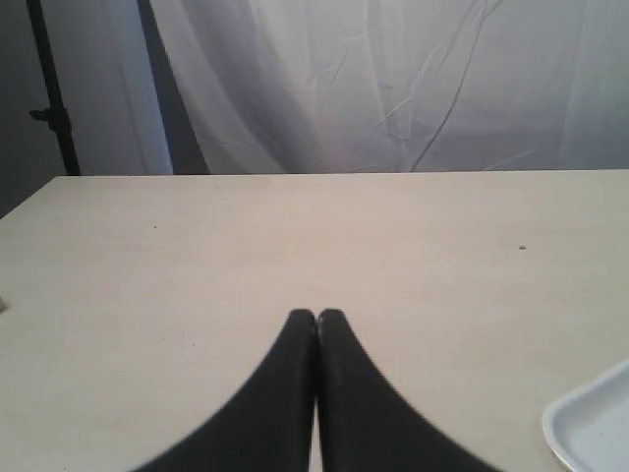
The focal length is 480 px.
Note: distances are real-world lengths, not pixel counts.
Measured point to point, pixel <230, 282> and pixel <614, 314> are 343 mm apart.
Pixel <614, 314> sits 413 mm from the camera.
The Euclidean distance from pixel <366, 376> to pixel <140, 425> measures 304 mm.
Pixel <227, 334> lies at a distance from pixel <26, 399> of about 152 mm.
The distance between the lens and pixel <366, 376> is 85 mm.
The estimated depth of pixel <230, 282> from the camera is 478 mm.
